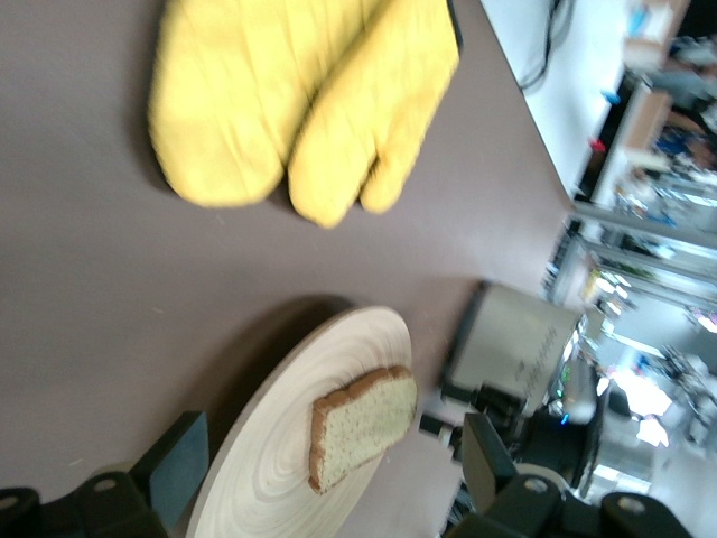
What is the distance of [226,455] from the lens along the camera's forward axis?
28.2cm

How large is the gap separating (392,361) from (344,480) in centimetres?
15.4

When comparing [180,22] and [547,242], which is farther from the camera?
[547,242]

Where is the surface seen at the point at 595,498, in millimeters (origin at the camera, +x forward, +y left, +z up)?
(463, -251, -241)

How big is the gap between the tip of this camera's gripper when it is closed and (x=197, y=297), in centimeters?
15.4

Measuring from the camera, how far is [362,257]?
424mm

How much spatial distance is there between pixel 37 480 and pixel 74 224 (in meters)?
0.14

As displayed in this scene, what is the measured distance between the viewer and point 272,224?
1.012ft

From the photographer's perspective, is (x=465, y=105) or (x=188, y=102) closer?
(x=188, y=102)

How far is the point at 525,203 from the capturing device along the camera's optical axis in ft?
2.83

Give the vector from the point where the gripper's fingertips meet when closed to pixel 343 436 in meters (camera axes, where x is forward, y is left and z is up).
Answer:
(0.281, 0.009, -0.105)

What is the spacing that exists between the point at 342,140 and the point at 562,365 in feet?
1.86

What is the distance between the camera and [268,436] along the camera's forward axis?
36.7 cm

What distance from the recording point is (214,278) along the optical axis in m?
0.28

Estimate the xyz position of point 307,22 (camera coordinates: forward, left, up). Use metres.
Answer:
(0.251, 0.032, 0.146)

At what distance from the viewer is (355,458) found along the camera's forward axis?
0.49m

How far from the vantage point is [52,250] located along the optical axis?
198 millimetres

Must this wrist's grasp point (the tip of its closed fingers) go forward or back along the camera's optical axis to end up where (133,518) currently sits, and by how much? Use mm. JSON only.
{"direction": "back", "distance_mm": 77}

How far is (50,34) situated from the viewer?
0.563 feet

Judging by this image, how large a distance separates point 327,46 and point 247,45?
0.07 m

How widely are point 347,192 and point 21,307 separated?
8.18 inches

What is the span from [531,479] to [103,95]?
0.22 m

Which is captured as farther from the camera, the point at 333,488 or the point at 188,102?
the point at 333,488

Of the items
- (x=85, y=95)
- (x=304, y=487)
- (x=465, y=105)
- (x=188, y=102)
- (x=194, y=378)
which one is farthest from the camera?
(x=465, y=105)

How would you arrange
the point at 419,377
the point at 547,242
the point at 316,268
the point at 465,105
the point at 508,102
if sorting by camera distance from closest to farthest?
the point at 316,268 < the point at 465,105 < the point at 508,102 < the point at 419,377 < the point at 547,242

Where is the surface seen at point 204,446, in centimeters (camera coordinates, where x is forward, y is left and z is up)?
(15.0, 5.5, -6.0)

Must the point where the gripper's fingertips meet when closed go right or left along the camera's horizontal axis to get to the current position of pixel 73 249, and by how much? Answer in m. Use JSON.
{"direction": "left", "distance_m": 0.128}
